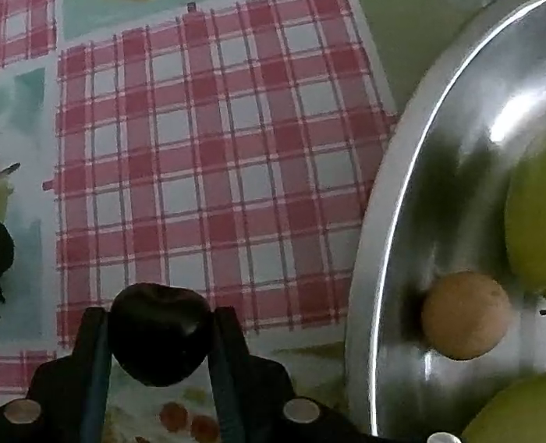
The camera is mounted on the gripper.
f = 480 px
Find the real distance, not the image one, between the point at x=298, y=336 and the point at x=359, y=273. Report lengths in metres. Somewhere around 0.038 metres.
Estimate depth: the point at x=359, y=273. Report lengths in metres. Its depth is about 0.115 metres.
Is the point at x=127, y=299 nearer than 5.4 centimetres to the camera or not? nope
